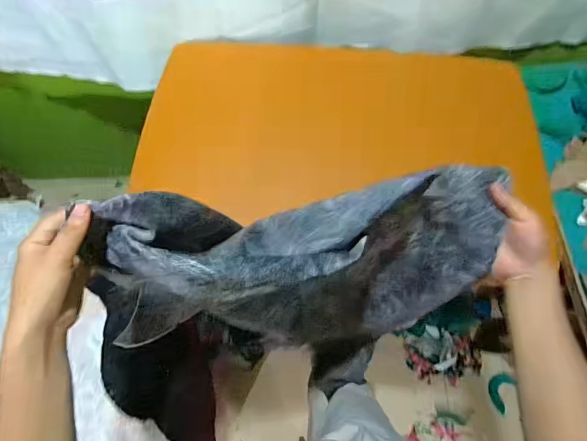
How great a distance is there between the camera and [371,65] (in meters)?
0.901

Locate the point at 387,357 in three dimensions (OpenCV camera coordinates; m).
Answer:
(0.299, 0.436, 1.217)

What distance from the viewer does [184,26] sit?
81.5 centimetres

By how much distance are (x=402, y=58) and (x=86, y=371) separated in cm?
88.3

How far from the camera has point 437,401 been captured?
116.8 cm

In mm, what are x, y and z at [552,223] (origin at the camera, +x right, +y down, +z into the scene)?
(510, 6, 753)

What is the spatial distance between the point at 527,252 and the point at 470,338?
3.022ft

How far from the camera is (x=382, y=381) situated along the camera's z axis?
1.204 meters

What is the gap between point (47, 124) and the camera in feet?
4.099

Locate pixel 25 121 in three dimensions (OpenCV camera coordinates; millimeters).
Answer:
(-843, -312, 1203)

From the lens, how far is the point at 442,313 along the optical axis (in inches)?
48.79

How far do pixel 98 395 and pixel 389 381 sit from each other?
34.58 inches

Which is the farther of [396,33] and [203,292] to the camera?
[396,33]

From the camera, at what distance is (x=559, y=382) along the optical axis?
1.223ft

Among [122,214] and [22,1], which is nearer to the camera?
[122,214]

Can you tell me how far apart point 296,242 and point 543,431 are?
0.315 m

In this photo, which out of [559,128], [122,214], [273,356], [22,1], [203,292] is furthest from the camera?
[273,356]

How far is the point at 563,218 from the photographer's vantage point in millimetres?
773

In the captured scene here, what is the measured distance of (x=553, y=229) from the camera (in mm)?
766

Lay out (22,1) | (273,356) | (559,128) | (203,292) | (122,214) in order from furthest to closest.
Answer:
1. (273,356)
2. (559,128)
3. (22,1)
4. (203,292)
5. (122,214)

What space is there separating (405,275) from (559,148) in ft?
1.798

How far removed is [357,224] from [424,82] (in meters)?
0.561
